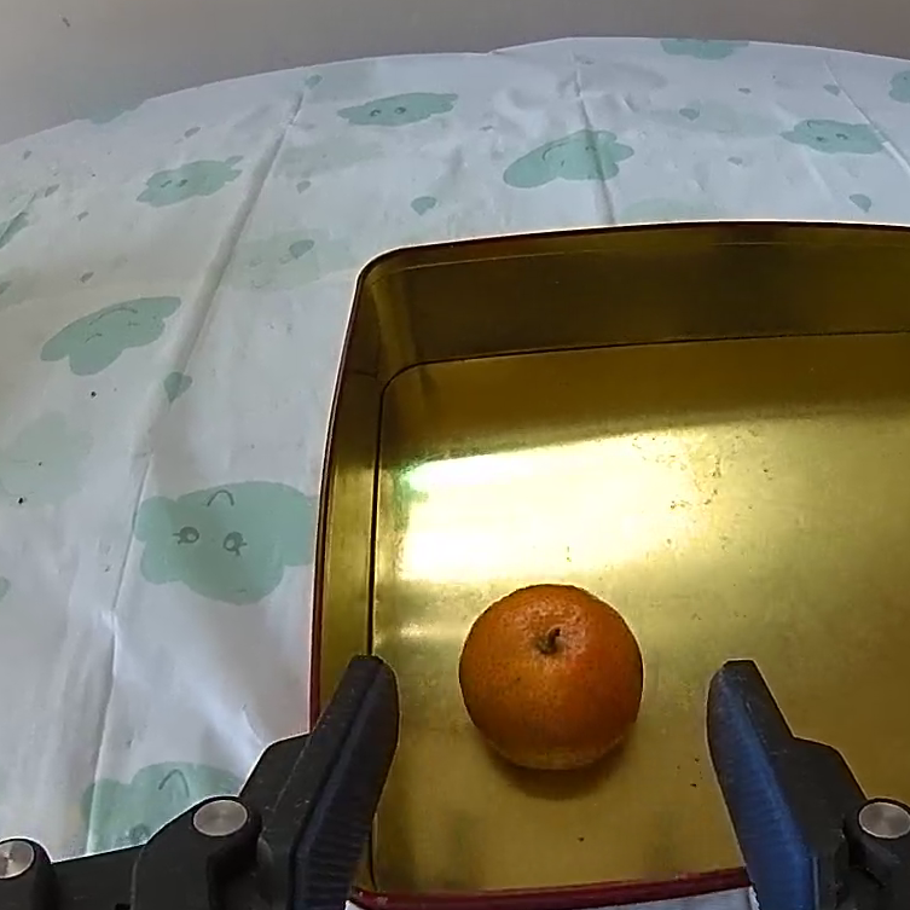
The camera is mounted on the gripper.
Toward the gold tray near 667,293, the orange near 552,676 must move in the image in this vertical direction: up.
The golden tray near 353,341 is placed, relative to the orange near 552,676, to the left in this shot.
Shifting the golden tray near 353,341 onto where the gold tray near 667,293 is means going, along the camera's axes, 9.0 cm right, 2.4 cm up and 4.3 cm forward.
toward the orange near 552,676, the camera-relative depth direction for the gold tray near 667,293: closer
